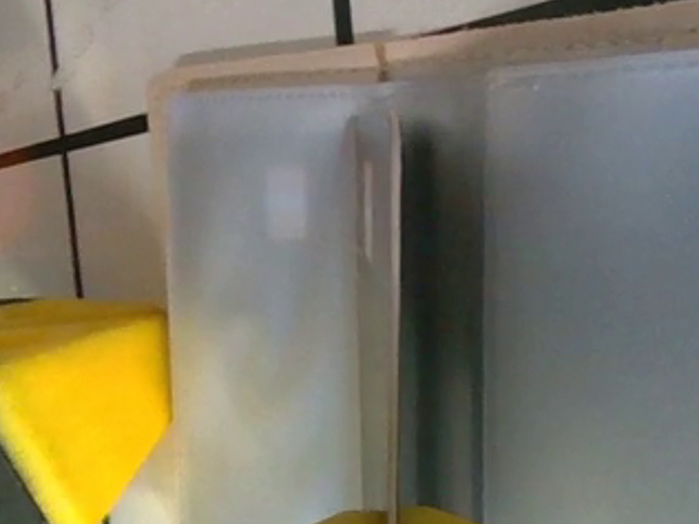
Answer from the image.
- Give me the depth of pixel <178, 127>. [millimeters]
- 143 mm from the camera.
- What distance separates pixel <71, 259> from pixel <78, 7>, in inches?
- About 2.3 in.
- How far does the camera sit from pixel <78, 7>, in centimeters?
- The depth is 19.0 cm.
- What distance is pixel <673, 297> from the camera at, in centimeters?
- I'd estimate 8.6 cm.
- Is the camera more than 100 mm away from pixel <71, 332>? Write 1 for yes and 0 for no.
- 1
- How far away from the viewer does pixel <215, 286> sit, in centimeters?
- 14.2 cm or so.
